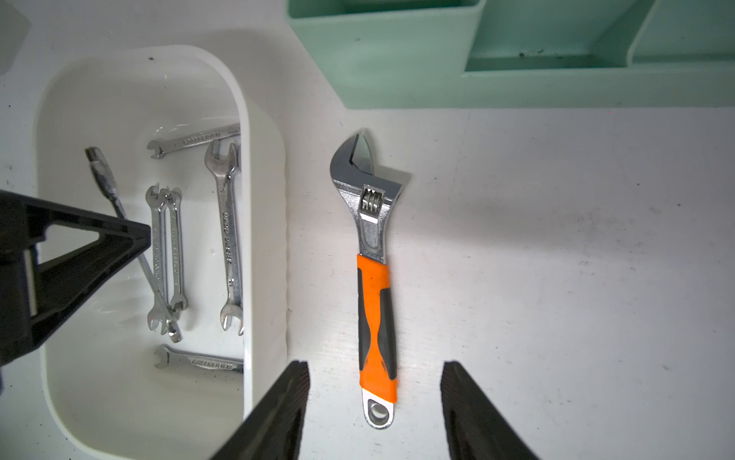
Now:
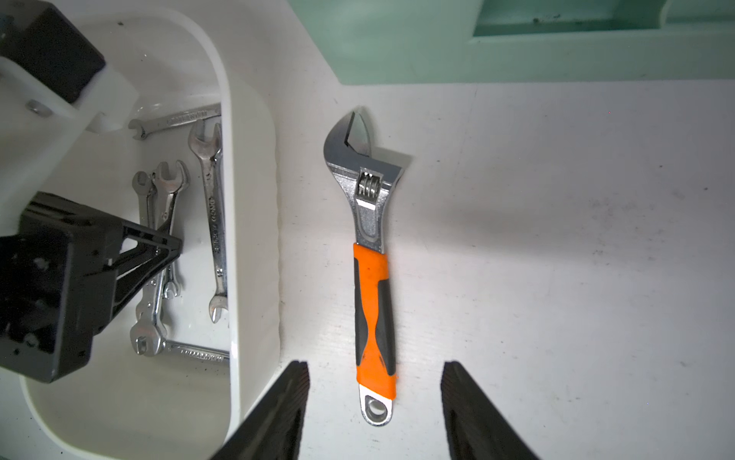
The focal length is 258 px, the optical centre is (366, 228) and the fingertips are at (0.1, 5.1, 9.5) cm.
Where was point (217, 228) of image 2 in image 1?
[229, 240]
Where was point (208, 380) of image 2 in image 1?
[217, 386]
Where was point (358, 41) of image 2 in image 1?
[362, 73]
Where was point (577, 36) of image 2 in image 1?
[557, 72]
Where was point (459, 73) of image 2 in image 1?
[453, 100]
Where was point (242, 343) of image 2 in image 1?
[255, 348]
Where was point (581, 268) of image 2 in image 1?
[569, 277]
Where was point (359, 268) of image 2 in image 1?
[362, 277]
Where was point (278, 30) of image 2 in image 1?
[288, 59]
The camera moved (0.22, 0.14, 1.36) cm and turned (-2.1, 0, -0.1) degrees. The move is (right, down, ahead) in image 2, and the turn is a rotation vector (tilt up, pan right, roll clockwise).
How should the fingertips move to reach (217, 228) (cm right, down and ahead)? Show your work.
In image 1: (229, 240)
Lens distortion: small
Without the rotation = (229, 240) rotated by (2.1, 0, 0.1) degrees = (229, 230)
Shift in x = 229 - 217 = 12 px
Pixels from centre = 229 - 366 = -137 px
Depth = (focal length * move right - pixels from centre * move ahead) / shift = (258 * 0.22 - (-137) * 1.36) / 12 = (56.76 - (-186.32)) / 12 = 243.08 / 12 = 20.3 cm
Right of the camera = (x - centre x) * depth / focal length = (217 - 366) * 20.3 / 258 = -11.7 cm
Down from the camera = (y - centre y) * depth / focal length = (228 - 228) * 20.3 / 258 = 0.0 cm
From the fingertips = (right, down, depth) - fingertips = (-11.7, 0.0, 20.3) - (0.1, 5.1, 9.5) = (-11.8, -5.1, 10.8) cm
If I closed now, would that point be between the fingertips? no
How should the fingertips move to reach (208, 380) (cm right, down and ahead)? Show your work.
In image 1: (217, 386)
Lens distortion: small
Without the rotation = (217, 386) rotated by (2.1, 0, 0.1) degrees = (220, 373)
Shift in x = 220 - 208 = 12 px
Pixels from centre = 220 - 366 = -146 px
Depth = (focal length * move right - pixels from centre * move ahead) / shift = (258 * 0.22 - (-146) * 1.36) / 12 = (56.76 - (-198.56)) / 12 = 255.32 / 12 = 21.3 cm
Right of the camera: about -13.1 cm
Down from the camera: about 11.7 cm
From the fingertips = (right, down, depth) - fingertips = (-13.1, 11.7, 21.3) - (0.1, 5.1, 9.5) = (-13.2, 6.6, 11.8) cm
If I closed now, would that point be between the fingertips? no
